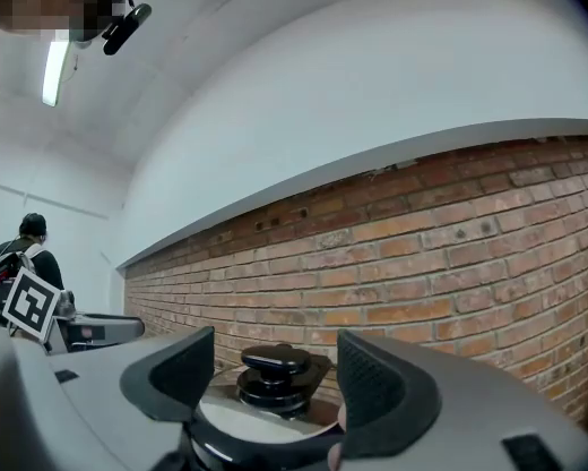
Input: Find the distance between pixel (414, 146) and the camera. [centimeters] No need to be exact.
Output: 39 centimeters
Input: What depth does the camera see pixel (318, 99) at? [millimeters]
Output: 511 millimeters
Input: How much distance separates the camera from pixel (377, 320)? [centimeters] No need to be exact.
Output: 41 centimeters
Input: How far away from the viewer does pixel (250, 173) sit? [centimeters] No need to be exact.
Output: 56 centimeters
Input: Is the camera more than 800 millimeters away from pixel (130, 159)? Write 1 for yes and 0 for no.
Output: 1
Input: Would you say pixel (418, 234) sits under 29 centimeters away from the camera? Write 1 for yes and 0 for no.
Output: 0
